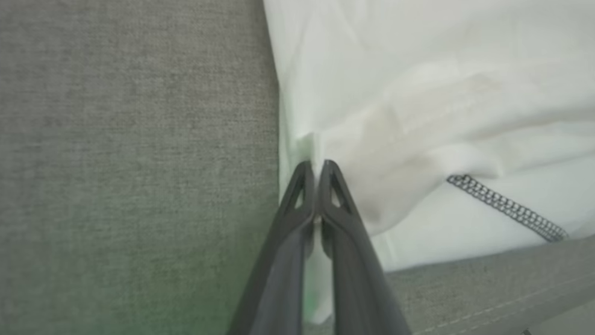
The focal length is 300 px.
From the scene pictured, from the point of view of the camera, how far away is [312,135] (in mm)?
113

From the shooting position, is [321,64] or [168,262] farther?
[321,64]

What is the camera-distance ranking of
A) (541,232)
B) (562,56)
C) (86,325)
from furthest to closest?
(562,56)
(541,232)
(86,325)

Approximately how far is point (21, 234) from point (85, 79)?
5.2cm

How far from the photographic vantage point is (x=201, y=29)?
0.110 m

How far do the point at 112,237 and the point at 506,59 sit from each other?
0.202 metres

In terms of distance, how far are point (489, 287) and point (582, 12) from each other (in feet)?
0.633

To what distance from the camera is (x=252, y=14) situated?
0.117 meters

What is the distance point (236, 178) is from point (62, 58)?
7.1cm

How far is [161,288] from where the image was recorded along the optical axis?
0.315ft

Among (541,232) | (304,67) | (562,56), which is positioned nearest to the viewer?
(304,67)

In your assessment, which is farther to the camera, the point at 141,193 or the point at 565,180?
the point at 565,180

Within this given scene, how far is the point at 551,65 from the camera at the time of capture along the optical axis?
15.7cm

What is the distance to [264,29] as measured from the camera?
117 millimetres

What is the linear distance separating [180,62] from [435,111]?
0.357 feet

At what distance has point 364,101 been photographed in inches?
4.94

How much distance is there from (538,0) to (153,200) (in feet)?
0.785

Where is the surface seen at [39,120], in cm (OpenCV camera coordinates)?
(-8.2, -1.5, 9.2)

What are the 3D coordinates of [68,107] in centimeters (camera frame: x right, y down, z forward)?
(-7.5, -2.0, 9.5)

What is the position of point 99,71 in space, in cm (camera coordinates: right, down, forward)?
(-6.8, -3.3, 9.9)

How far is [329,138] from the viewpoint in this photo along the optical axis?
11.6 centimetres

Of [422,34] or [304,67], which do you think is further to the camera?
[422,34]

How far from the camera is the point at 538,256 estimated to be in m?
0.143
